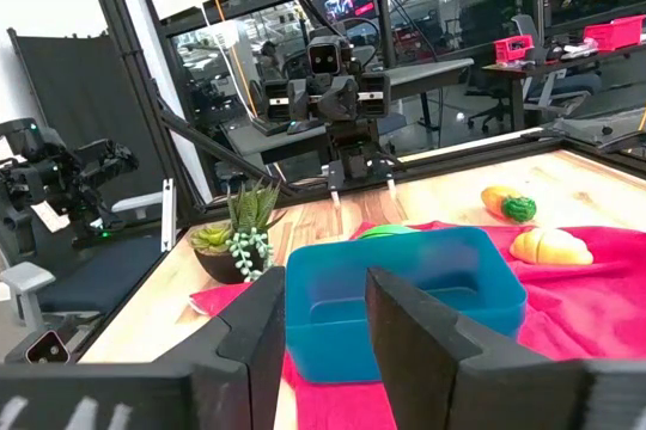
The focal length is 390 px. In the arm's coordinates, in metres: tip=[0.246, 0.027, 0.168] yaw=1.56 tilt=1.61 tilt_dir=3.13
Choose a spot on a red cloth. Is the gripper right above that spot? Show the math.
Red cloth: pixel (590, 320)
Spot straight below the gripper: below the picture
Offset right in the picture ~ 0.191 m
Offset up in the picture ~ 0.169 m
Picture right, in the arm's axes = (cos(yaw), sin(yaw)) = (cos(1.56), sin(1.56)) = (0.011, 1.000)
Picture up, in the arm's axes = (-sin(yaw), cos(yaw)) = (-1.000, 0.011)
Move = offset right * picture right + offset up * picture up = 0.191 * (0.011, 1.000) + 0.169 * (-1.000, 0.011) = (-0.167, 0.193) m
Target = tip + move = (0.246, 0.027) + (-0.167, 0.193) = (0.079, 0.220) m
Distance to move = sqrt((-0.167)**2 + 0.193**2) = 0.255 m
Lined up (within 0.02 m)? 0.255 >= 0.02, so no
